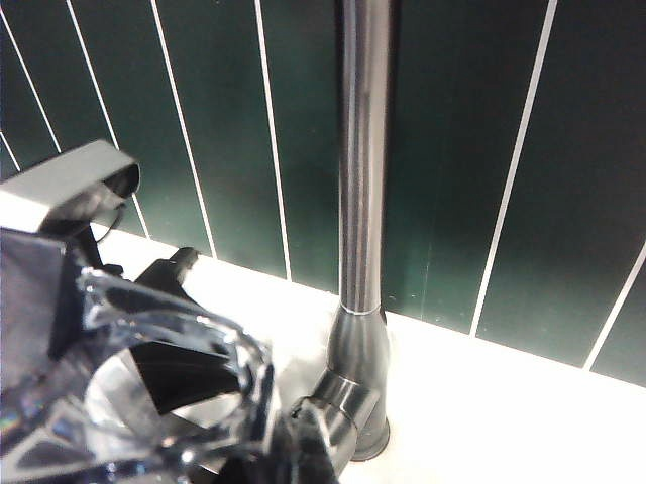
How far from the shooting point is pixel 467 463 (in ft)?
1.071

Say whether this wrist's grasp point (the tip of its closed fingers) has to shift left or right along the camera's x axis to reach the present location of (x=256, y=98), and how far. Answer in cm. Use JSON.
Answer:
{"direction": "left", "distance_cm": 3.8}

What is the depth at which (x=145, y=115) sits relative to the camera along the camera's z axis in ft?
1.154

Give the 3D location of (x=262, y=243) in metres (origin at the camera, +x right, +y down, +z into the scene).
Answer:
(-0.055, 0.002, 0.382)

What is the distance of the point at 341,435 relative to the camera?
0.255m

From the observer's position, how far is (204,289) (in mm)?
429

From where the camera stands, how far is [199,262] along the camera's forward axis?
428 millimetres

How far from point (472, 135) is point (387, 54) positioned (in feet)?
0.353

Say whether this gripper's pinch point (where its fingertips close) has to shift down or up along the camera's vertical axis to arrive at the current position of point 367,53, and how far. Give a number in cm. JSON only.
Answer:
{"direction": "up", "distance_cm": 10.4}

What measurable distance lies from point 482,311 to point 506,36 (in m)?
0.183

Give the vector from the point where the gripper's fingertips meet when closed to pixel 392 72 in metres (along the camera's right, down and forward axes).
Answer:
(0.033, -0.100, 0.076)

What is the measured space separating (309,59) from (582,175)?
164 millimetres

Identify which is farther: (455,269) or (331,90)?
(455,269)

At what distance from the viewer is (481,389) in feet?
1.164

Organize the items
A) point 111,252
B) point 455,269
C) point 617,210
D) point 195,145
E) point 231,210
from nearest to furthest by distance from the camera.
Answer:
point 617,210
point 455,269
point 195,145
point 231,210
point 111,252

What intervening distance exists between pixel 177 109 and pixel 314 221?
0.129m

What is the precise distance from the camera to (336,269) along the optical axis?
0.364 metres

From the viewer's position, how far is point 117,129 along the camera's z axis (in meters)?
0.375

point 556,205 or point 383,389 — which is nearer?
point 556,205

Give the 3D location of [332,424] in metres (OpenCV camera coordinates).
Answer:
(0.002, 0.102, 0.256)

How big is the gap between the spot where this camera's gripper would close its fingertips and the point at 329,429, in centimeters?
17.1

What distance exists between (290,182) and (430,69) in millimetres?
128

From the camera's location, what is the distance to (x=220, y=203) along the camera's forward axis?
1.228 ft

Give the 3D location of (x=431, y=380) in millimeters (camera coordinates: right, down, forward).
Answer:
(84, 114, 375)

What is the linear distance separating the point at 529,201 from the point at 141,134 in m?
0.289

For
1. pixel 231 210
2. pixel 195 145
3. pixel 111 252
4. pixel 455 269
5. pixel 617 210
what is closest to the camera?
pixel 617 210

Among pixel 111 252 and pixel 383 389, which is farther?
pixel 111 252
